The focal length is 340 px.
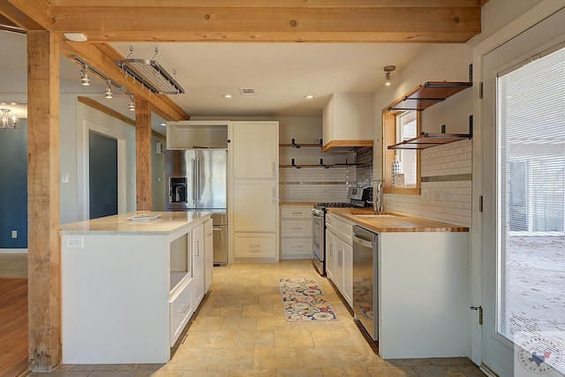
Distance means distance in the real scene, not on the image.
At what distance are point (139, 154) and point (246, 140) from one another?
176 cm

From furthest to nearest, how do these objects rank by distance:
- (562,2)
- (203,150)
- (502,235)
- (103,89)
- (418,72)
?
(203,150), (103,89), (418,72), (502,235), (562,2)

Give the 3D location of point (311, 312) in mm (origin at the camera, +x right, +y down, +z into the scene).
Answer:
(267, 1149, 3143)

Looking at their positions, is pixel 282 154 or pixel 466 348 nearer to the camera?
pixel 466 348

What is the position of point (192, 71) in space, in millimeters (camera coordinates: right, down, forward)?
(-944, -1237, 3561)

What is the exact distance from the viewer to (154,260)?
2.24 meters

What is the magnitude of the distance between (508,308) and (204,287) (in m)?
2.57

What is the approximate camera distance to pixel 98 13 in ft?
7.37

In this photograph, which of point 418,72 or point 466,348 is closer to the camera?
point 466,348

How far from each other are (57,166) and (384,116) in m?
3.28

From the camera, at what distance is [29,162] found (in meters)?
2.15

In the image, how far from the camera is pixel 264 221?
5207 mm

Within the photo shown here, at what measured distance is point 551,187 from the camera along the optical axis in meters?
1.66

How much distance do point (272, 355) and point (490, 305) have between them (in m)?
1.46

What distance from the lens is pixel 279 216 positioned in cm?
531

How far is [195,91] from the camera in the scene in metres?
4.31

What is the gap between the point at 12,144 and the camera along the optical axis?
5672 millimetres

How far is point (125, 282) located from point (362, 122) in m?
3.40

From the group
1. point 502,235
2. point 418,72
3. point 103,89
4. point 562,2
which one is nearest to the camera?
point 562,2

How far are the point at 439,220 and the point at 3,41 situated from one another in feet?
13.3

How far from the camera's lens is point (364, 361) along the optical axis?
7.43ft

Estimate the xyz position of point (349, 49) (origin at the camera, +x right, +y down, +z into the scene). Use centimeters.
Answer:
(59, -124, 302)
